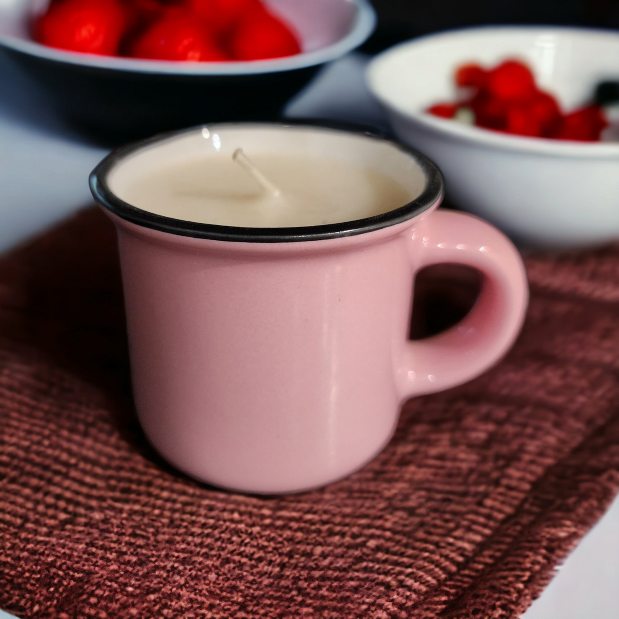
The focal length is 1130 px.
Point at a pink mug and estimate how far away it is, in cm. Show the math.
Location: (294, 315)
Edges: (130, 340), (527, 287)
Size in pixels = √((527 − 130)² + (340 − 287)²) = 401 px
Actual size ≈ 9.3 cm
Distance = focal length × actual size / size in pixels = 1130 × 9.3 / 401 = 26.2 cm
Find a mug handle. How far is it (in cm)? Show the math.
Location: (486, 311)
Edges: (449, 387), (481, 220)
Size in pixels = √((481 − 449)² + (387 − 220)²) = 170 px
Actual size ≈ 4.3 cm
Distance = focal length × actual size / size in pixels = 1130 × 4.3 / 170 = 28.6 cm
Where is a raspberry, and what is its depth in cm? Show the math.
Location: (583, 124)
Edges: (554, 136), (605, 117)
Size in pixels = √((605 − 554)² + (136 − 117)²) = 54 px
Actual size ≈ 1.9 cm
Distance = focal length × actual size / size in pixels = 1130 × 1.9 / 54 = 39.8 cm
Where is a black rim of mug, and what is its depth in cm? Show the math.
Location: (265, 234)
Edges: (94, 195), (443, 192)
Size in pixels = √((443 − 94)² + (195 − 192)²) = 349 px
Actual size ≈ 7.5 cm
Distance = focal length × actual size / size in pixels = 1130 × 7.5 / 349 = 24.3 cm
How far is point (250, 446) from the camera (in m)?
0.267
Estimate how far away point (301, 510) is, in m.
0.275
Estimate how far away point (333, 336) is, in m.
0.258
